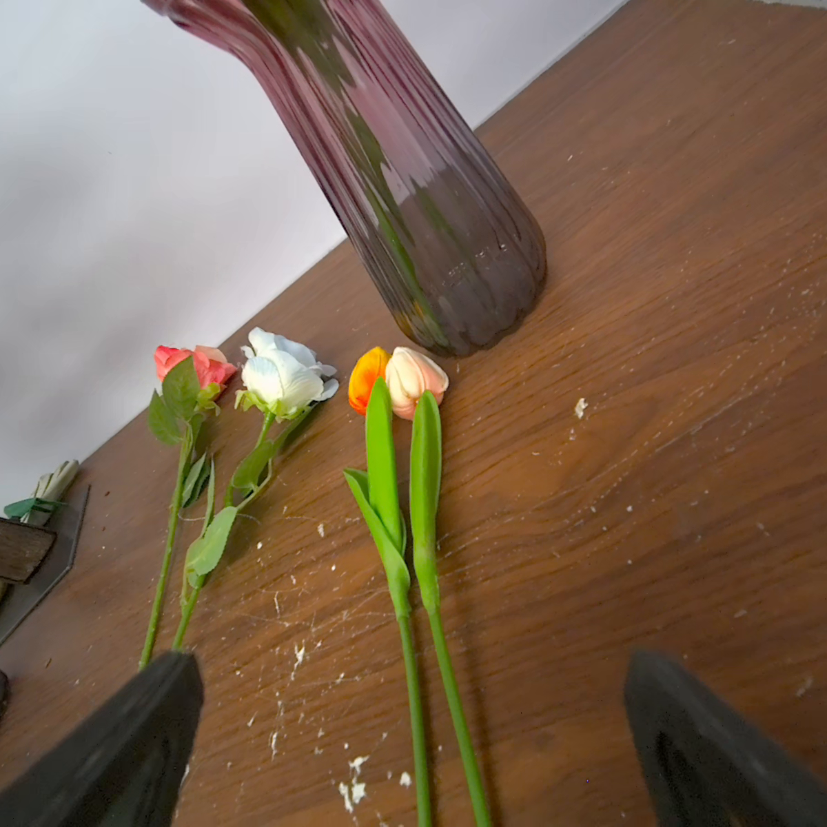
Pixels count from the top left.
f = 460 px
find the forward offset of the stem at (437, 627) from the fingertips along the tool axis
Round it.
7 cm from the fingertips.

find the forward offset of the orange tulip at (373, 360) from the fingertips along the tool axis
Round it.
23 cm from the fingertips.

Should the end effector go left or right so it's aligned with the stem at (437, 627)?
The stem at (437, 627)? right.

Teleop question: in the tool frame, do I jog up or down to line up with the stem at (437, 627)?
Shift down.

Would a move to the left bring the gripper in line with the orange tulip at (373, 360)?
yep

